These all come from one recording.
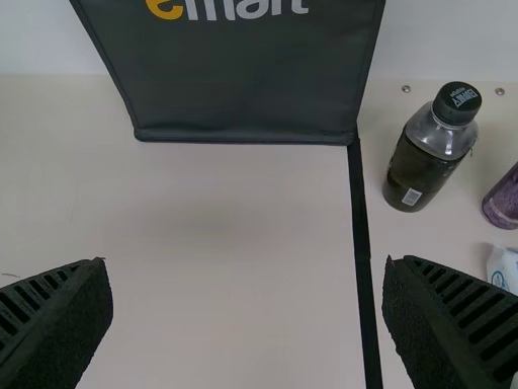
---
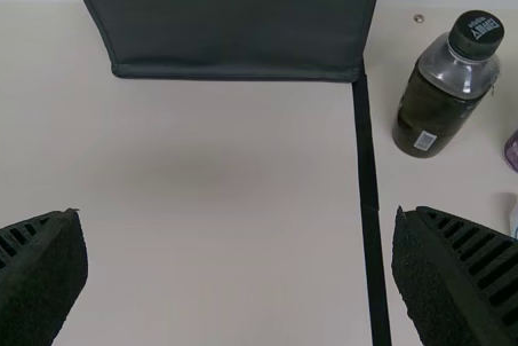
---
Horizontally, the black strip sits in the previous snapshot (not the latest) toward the right.
